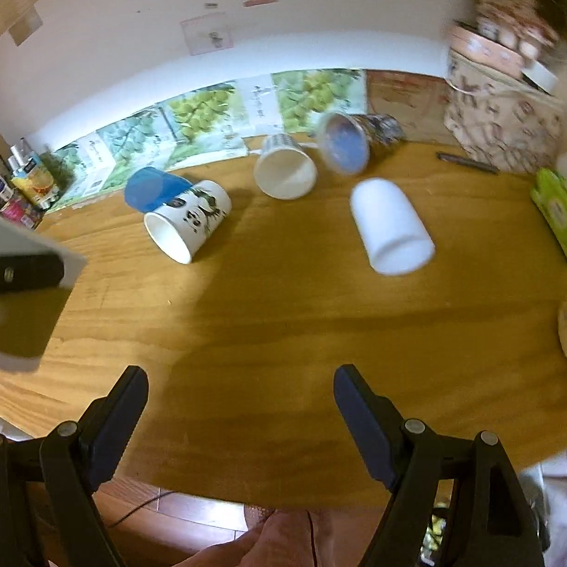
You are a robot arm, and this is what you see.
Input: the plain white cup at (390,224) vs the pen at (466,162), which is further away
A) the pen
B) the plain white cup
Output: A)
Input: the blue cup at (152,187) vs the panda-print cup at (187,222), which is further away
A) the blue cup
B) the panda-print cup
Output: A)
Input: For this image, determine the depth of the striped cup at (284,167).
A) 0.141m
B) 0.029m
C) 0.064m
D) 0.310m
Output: D)
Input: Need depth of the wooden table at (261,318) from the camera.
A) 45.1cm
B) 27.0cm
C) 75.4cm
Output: B)
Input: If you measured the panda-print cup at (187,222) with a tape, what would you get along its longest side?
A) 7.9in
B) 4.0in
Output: B)
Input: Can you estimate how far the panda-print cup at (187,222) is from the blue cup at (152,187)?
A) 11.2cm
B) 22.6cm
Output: A)
